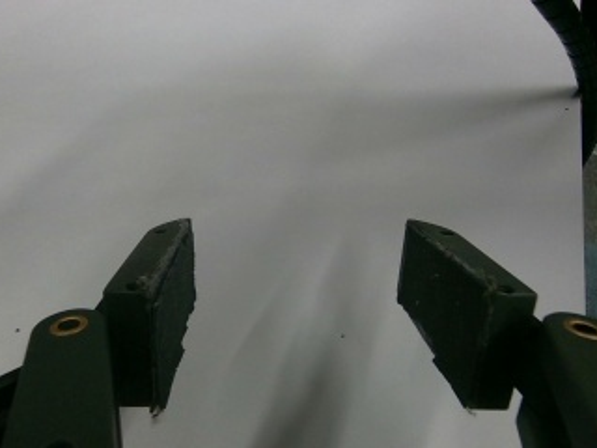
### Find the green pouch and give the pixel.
This image doesn't seem to have a green pouch in it.

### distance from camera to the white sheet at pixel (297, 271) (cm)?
~15.5cm.

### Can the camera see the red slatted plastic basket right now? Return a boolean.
False

